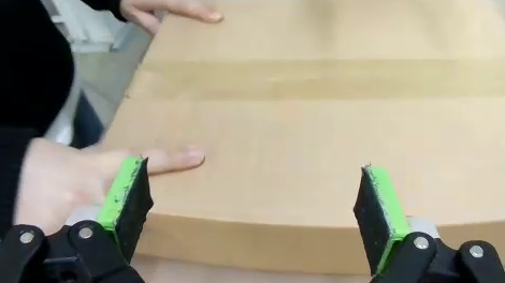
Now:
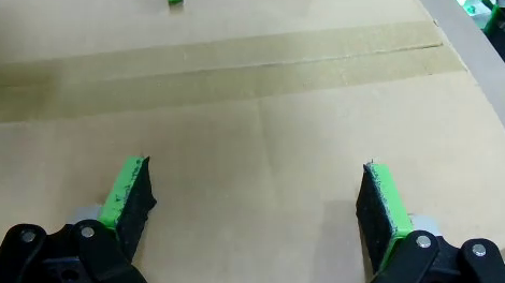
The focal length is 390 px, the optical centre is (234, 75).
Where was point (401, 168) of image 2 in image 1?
[483, 159]
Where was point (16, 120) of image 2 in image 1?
[238, 101]
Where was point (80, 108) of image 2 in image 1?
[285, 98]
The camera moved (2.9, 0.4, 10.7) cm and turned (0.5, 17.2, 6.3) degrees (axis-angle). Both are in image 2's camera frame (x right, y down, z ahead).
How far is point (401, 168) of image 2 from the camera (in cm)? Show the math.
In image 1: (483, 159)
Lens distortion: too large to triangulate
Depth by eye ≈ 15.1 cm
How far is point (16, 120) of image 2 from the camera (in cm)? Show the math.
In image 1: (238, 101)
Lens distortion: too large to triangulate
Depth by eye ≈ 17.6 cm
